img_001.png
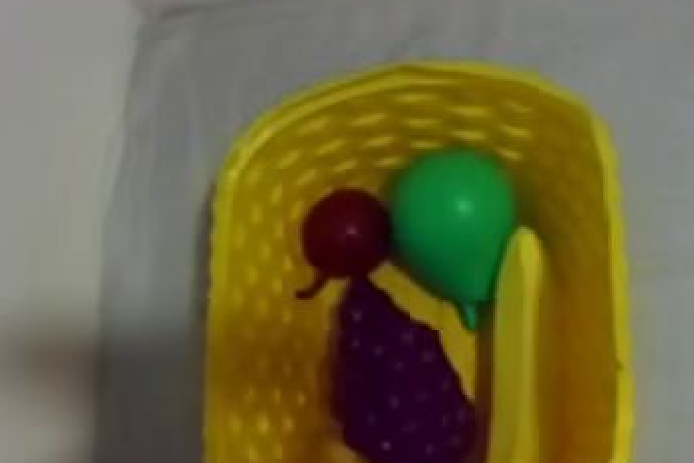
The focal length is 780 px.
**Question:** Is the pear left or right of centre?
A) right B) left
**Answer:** A

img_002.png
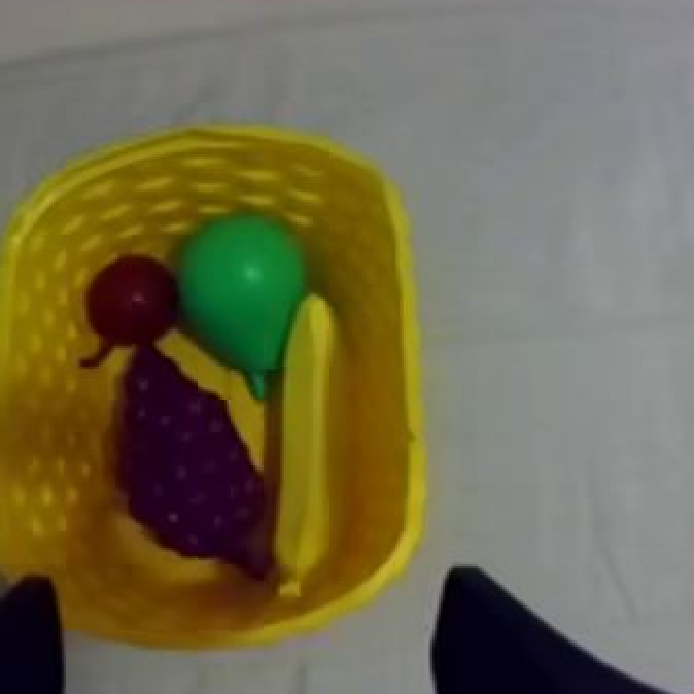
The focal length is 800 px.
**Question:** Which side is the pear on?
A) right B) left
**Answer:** B

